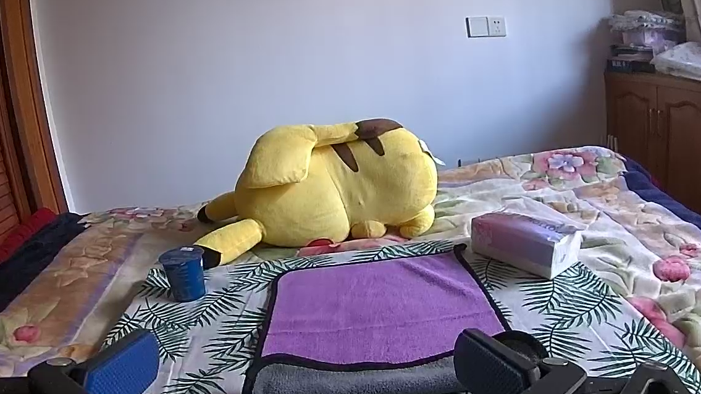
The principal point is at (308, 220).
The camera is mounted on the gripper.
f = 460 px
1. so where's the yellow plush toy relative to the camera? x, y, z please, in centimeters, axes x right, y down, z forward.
[4.8, -7.3, 85.8]
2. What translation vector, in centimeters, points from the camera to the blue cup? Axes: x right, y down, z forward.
[-18.4, 6.4, 64.9]
